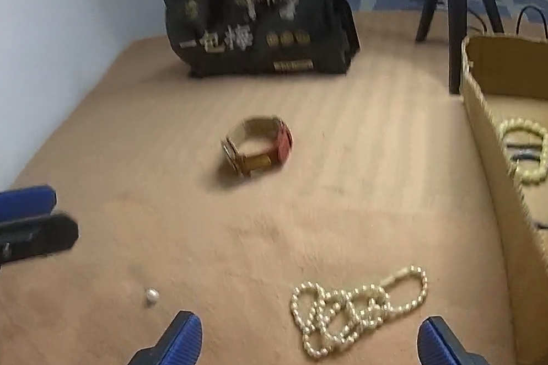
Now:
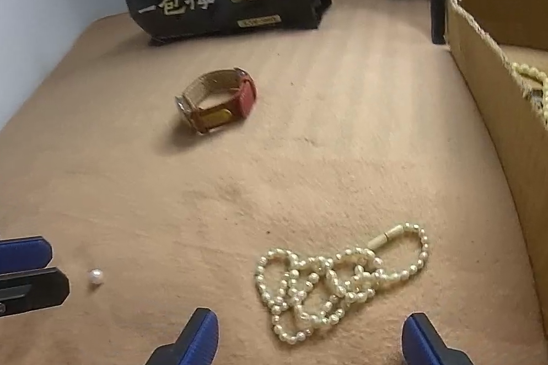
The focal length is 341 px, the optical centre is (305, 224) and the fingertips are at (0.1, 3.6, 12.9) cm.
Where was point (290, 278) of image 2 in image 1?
[318, 306]
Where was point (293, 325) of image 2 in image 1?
[319, 343]
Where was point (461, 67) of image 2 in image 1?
[471, 122]
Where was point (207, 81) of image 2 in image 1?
[247, 126]
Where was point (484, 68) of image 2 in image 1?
[485, 132]
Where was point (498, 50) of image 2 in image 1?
[494, 119]
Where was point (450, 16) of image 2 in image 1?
[463, 78]
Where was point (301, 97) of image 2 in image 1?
[331, 148]
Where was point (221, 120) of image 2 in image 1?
[261, 164]
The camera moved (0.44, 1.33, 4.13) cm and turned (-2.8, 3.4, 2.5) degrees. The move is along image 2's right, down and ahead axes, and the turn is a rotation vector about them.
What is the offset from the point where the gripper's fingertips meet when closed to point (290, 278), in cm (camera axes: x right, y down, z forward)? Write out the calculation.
Match in image 1: (318, 306)
Lens distortion: small
Without the rotation = (318, 306) rotated by (2.8, -3.4, -2.5) degrees = (301, 288)
Parallax in x = 301 - 290 = 11 px
Pixels from centre = 301 - 305 = -4 px
Depth = (focal length * move right - pixels from centre * move ahead) / parallax = (341 * 0.44 - (-4) * 4.13) / 11 = (150.04 - (-16.52)) / 11 = 166.56 / 11 = 15.1 cm
Right of the camera = (x - centre x) * depth / focal length = (290 - 305) * 15.1 / 341 = -0.7 cm
Down from the camera = (y - centre y) * depth / focal length = (278 - 224) * 15.1 / 341 = 2.4 cm
Offset = (right, down, depth) - fingertips = (-0.7, 2.4, 15.1) - (0.1, 3.6, 12.9) = (-0.8, -1.2, 2.2) cm
Would closing now pinch that exact spot? no
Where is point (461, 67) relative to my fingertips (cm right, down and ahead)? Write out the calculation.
Match in image 1: (471, 122)
Lens distortion: too large to triangulate
Depth ~ 21.1 cm
Right of the camera ~ 11.4 cm
Down from the camera ~ -11.5 cm
Offset = (right, down, depth) - fingertips = (11.4, -11.5, 21.1) - (0.1, 3.6, 12.9) = (11.3, -15.1, 8.2) cm
Would closing now pinch that exact spot? no
